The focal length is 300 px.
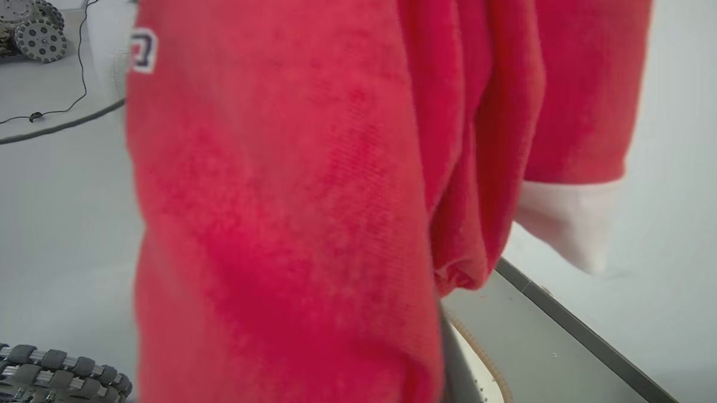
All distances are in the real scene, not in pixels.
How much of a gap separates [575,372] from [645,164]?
0.420 meters

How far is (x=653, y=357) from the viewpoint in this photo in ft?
1.418

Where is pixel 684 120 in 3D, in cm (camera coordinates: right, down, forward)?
(40.5, -10.1, 34.0)

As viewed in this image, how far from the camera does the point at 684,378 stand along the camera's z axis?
0.398 metres

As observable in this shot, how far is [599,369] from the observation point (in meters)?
0.518

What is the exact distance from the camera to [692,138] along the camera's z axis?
33.8 centimetres

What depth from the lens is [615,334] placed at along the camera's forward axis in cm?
47.7

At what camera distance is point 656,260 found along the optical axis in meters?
0.402

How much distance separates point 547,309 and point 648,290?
0.199 metres

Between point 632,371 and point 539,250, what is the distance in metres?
0.244

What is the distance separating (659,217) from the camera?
1.273 ft

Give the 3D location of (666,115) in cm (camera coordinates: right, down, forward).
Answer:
(39.5, -11.1, 35.5)

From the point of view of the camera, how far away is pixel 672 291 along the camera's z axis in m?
0.392

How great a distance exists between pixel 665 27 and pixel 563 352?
22.52 inches

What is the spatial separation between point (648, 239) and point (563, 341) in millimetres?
280

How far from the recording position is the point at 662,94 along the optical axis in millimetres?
352

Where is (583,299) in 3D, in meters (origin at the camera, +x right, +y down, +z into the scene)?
(0.405, 0.176, 0.513)

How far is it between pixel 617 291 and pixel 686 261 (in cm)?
11.0
